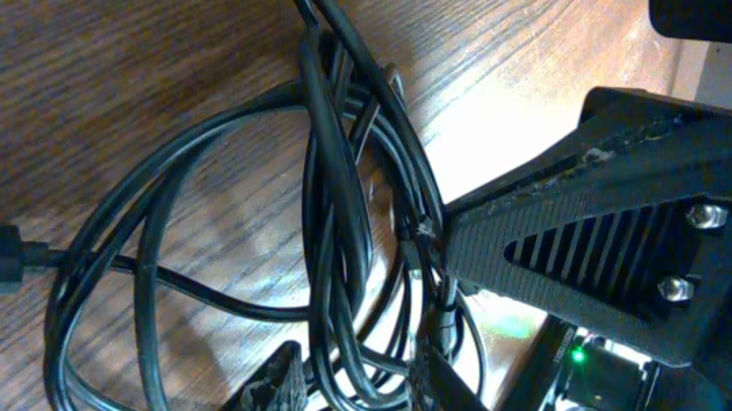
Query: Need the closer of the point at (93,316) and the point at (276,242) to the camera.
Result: point at (93,316)
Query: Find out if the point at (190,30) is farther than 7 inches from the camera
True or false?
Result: false
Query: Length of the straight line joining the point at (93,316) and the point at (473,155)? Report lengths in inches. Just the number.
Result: 7.0
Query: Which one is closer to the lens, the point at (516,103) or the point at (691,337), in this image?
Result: point at (691,337)
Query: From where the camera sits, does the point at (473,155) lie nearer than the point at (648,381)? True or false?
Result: true
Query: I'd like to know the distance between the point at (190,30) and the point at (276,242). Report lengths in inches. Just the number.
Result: 2.5
